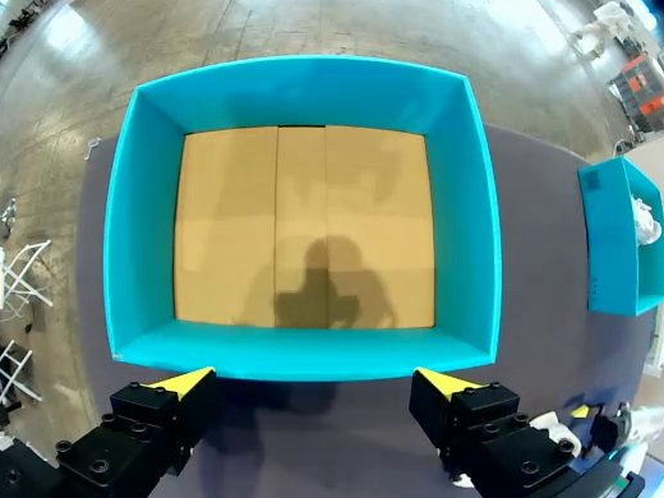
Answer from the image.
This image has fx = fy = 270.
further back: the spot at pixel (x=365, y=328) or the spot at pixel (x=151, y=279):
The spot at pixel (x=365, y=328).
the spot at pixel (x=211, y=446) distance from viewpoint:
30.8 cm.
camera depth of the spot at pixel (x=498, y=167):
37.4 cm.
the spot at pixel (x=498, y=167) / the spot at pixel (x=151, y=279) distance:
53.2 cm.
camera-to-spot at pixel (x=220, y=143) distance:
34.2 cm.
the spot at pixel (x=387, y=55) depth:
113.2 cm.
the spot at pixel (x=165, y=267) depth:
30.4 cm.
